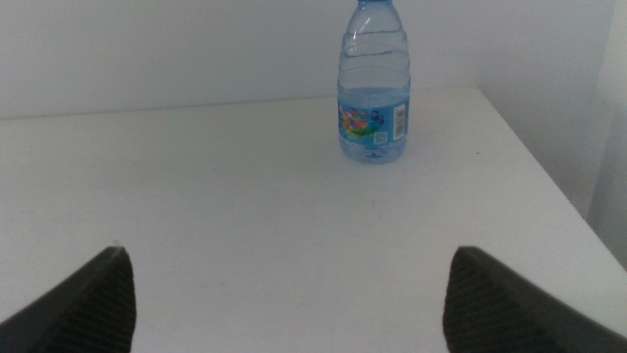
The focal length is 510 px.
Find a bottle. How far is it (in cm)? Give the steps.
Position in the image: (372, 81)
Opposite edges: (339, 69), (409, 69)
Span in the image = 409 - 339 = 70 px
Real span: about 6.1 cm
Distance = focal length * real span / span in the image = 510 * 6.1 / 70 = 44.4 cm
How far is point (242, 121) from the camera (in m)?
0.602
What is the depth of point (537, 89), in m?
0.621
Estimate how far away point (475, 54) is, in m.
0.604
